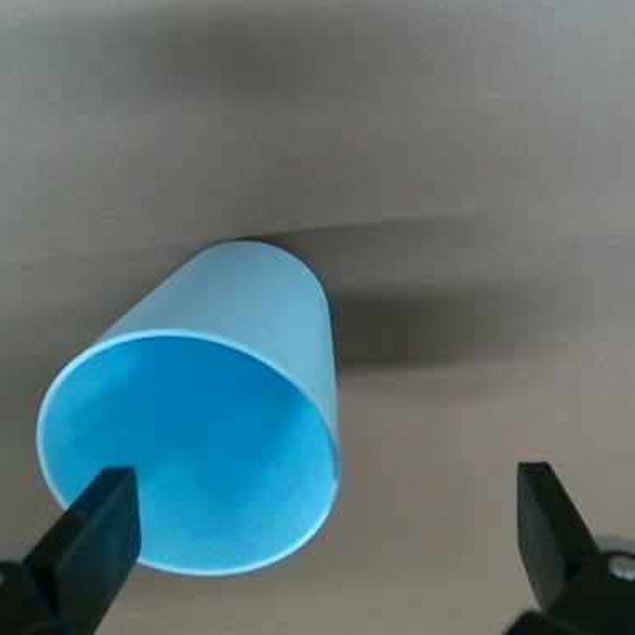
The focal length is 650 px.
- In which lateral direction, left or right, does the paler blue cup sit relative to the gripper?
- left
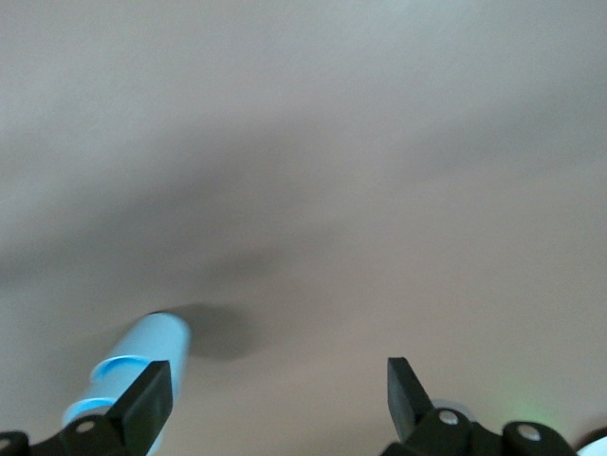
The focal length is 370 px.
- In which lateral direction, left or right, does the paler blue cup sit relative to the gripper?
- left
